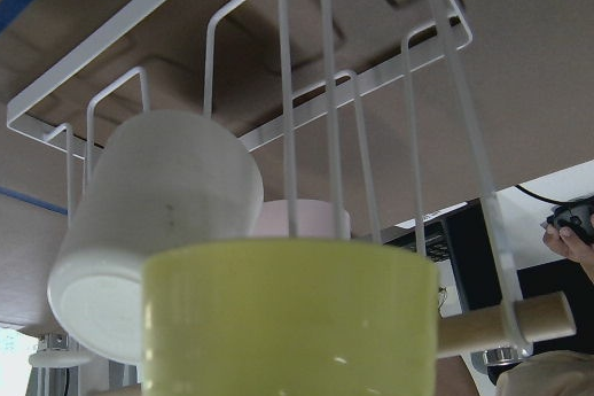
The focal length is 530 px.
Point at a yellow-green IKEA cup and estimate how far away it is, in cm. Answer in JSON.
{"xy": [291, 347], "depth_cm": 10.8}
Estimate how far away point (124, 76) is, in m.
0.283
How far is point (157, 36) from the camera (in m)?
0.267
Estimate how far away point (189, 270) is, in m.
0.117
